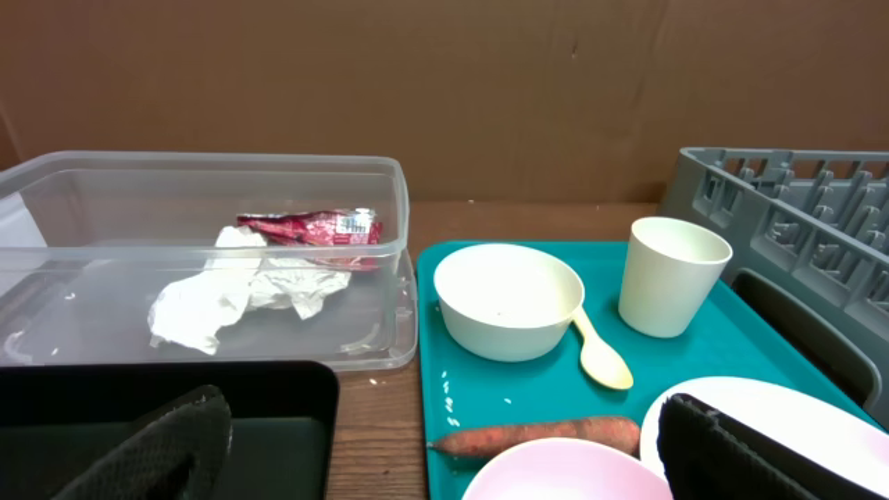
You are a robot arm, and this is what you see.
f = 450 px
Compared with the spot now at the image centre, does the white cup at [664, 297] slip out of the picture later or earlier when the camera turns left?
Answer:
earlier
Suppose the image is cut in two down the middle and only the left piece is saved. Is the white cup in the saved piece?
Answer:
no
